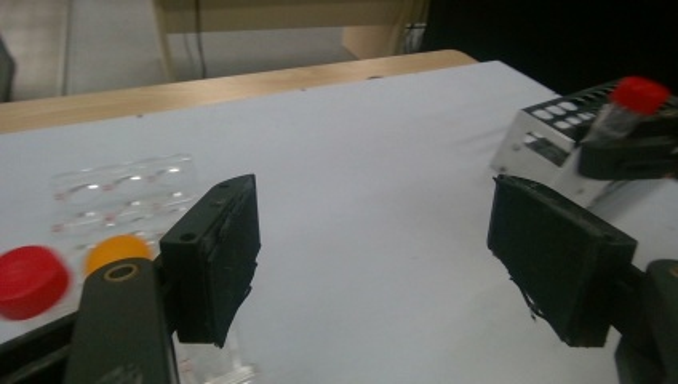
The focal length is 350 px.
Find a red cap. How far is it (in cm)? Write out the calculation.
Position in the image: (34, 274)
Edge pixels: (34, 247), (34, 316)
Apparent size = 316 - 247 = 69 px
Real size ≈ 2.2 cm
Depth = focal length * real size / apparent size = 350 * 2.2 / 69 = 11.2 cm
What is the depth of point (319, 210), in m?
0.31
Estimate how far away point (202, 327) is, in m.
0.07
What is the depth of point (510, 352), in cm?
24.0
